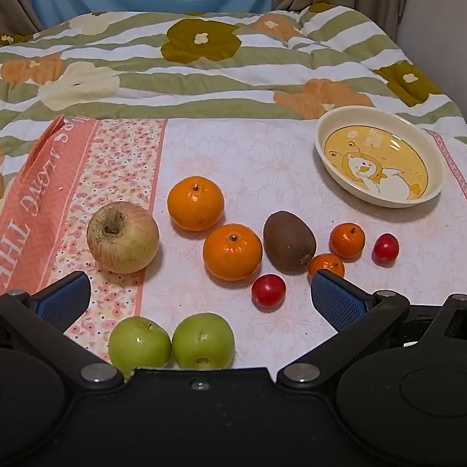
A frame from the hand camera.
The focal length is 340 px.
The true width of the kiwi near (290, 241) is 2.3 inches.
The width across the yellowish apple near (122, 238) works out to 2.8 inches.
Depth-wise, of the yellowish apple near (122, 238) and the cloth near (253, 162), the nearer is the yellowish apple.
